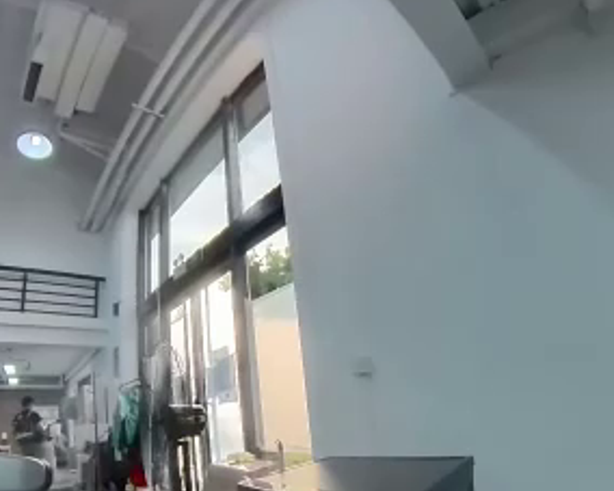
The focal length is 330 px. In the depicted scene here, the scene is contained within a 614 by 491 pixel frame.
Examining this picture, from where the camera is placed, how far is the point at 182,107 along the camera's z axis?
4.229 metres

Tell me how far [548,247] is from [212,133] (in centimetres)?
424.4

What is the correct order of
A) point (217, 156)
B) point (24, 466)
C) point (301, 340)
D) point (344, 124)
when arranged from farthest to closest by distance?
point (217, 156) → point (344, 124) → point (301, 340) → point (24, 466)

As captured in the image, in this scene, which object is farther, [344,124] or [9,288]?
[9,288]

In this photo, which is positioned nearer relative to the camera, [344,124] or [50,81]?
[344,124]

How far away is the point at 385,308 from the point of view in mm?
1524

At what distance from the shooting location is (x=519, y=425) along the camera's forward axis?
98.7cm

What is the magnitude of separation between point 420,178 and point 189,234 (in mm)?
3315

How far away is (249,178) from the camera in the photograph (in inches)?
135.29

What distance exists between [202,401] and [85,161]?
5.096 m

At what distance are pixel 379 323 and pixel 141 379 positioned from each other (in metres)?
4.040

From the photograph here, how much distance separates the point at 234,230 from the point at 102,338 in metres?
3.952

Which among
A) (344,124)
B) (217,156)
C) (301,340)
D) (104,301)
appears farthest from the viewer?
(104,301)

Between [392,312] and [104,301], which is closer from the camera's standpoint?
[392,312]

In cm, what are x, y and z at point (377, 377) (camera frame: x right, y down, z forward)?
(34.4, 59.9, 143.6)

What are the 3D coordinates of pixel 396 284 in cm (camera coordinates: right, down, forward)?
(42.0, 16.9, 152.7)

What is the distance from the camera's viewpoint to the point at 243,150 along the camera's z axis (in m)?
3.692

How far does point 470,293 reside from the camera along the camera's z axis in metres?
1.288

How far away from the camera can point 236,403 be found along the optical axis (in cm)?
257.9

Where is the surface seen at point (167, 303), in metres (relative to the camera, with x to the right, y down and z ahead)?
(-1.805, 0.689, 3.968)

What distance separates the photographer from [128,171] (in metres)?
5.191

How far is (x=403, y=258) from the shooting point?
1547 mm

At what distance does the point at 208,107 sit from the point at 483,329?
164.24 inches
